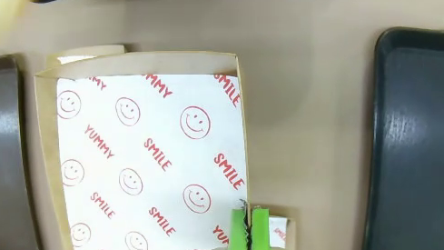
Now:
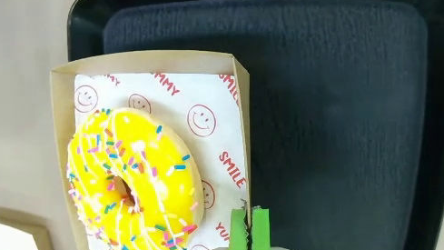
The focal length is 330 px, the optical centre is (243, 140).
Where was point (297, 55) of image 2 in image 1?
out of view
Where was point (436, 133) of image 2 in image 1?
out of view
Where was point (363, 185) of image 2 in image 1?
out of view
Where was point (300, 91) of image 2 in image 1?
out of view
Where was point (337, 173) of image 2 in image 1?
out of view
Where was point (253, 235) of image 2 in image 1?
on the gripper
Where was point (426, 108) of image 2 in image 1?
out of view
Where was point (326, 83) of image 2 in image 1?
out of view
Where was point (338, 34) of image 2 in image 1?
out of view
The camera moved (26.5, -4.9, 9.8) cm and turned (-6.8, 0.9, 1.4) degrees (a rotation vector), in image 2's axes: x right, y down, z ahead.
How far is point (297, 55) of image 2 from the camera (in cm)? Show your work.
Same point in image 1: out of view, so can't triangulate
Depth by eye ≈ 22.5 cm
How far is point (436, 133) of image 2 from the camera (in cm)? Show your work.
Same point in image 1: out of view, so can't triangulate
Depth by eye ≈ 21.6 cm
